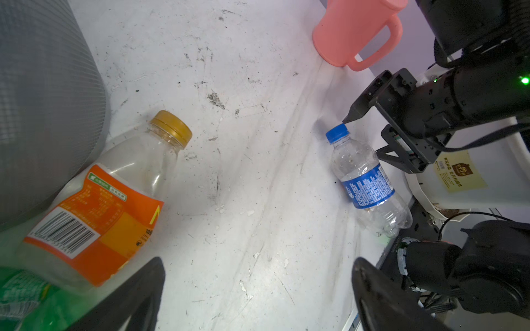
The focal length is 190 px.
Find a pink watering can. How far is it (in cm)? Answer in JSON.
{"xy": [352, 34], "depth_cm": 31.3}
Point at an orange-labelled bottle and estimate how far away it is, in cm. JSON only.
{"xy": [109, 207], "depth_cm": 16.6}
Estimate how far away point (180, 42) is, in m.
0.263
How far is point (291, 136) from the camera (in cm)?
28.7
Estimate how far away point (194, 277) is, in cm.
19.5
